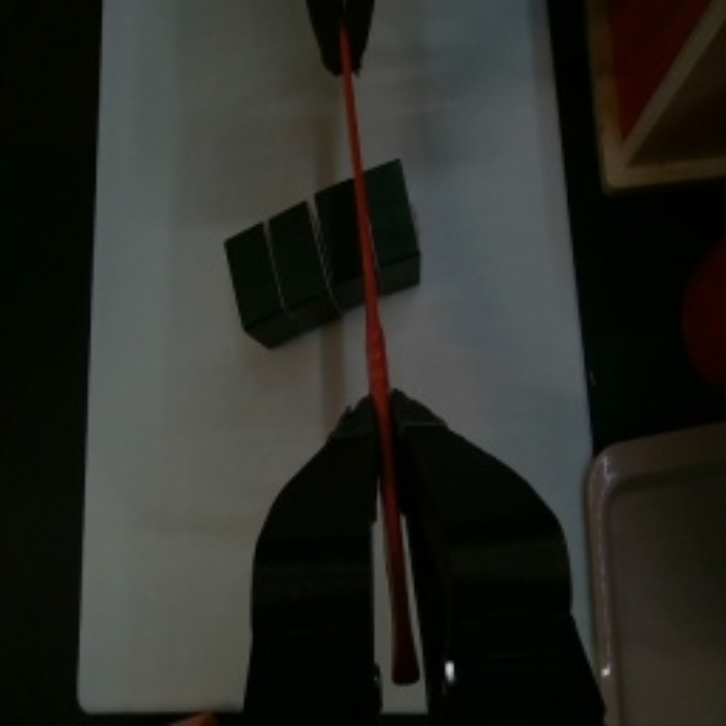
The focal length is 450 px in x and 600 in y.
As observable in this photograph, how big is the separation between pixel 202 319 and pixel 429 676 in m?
0.200

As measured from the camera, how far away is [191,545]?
0.778 feet

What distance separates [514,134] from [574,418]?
11.9cm

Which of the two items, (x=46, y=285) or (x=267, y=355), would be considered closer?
(x=267, y=355)

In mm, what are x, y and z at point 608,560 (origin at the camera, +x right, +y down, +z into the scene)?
(115, 70, 208)

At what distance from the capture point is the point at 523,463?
22.1cm

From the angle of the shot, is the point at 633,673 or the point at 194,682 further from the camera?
the point at 194,682

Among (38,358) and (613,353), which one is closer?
(613,353)

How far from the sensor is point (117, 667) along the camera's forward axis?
234mm

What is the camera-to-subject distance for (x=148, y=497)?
24.3cm

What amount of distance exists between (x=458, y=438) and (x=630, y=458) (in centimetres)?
15.1

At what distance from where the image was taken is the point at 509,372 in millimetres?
228

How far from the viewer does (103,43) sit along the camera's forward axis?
0.936 feet

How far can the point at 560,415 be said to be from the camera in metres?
0.222

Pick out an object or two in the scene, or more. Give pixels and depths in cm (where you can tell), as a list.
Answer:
- knife (364,256)
- roll (330,250): 20.3 cm

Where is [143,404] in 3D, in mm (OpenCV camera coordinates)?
(-127, 17, 251)

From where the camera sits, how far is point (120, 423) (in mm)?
251
